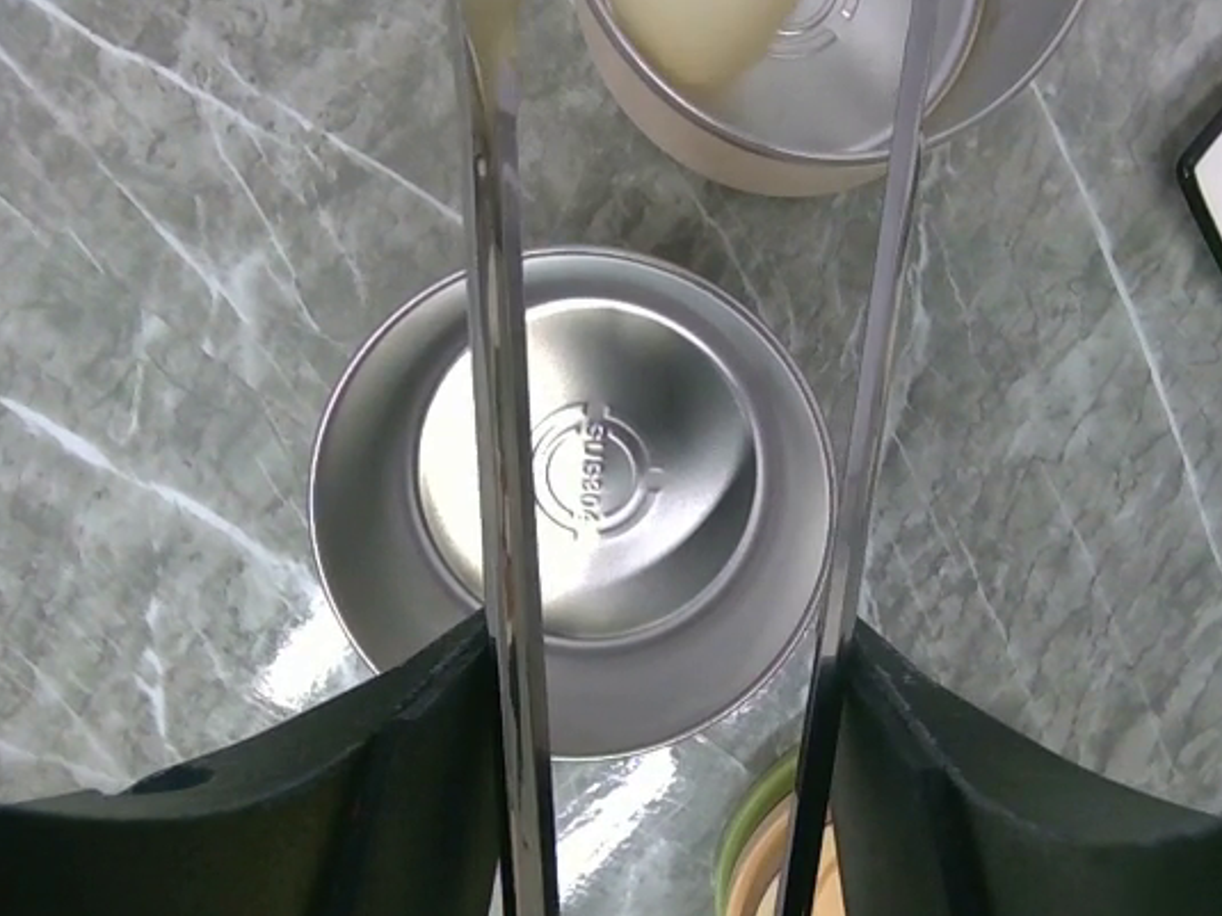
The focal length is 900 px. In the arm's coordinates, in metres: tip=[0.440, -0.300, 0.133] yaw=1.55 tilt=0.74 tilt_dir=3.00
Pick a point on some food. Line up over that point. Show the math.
Food: at (704, 19)
Where the gripper would land: (651, 518)
Error right in the picture ~ 0.013 m
Error up in the picture ~ 0.130 m
Picture right, in the arm's axes = (cos(yaw), sin(yaw)) = (cos(1.55), sin(1.55)) = (0.021, 1.000)
Picture up, in the arm's axes = (-sin(yaw), cos(yaw)) = (-1.000, 0.021)
Move = error right * picture right + error up * picture up = 0.013 * (0.021, 1.000) + 0.130 * (-1.000, 0.021) = (-0.130, 0.016) m
Target = tip + move = (0.440, -0.300) + (-0.130, 0.016) = (0.310, -0.284) m
Length of the move = sqrt((-0.130)**2 + 0.016**2) = 0.131 m
Already lined up (within 0.02 m)? 0.131 >= 0.02, so no
